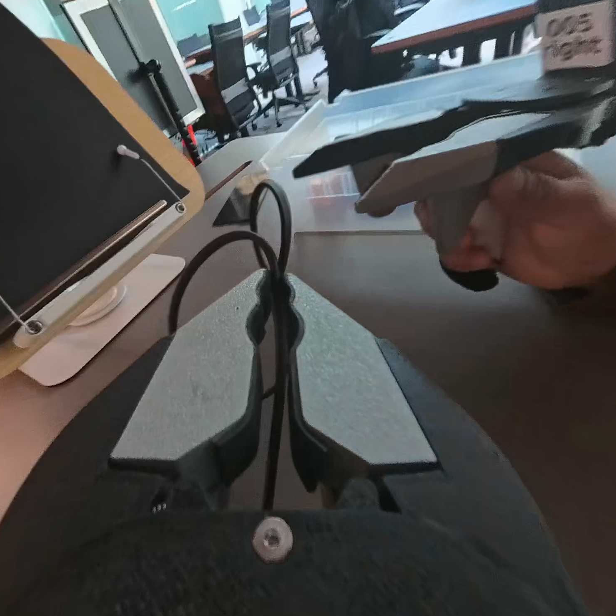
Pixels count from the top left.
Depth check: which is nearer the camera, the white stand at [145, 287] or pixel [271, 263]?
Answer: pixel [271, 263]
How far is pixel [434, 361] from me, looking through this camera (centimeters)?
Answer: about 26.4 cm
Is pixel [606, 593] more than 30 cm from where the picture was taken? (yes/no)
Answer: no
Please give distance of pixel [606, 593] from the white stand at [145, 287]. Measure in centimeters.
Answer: about 46.4 cm
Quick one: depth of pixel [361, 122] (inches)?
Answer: about 20.0 in
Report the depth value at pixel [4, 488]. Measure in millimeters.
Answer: about 257 mm
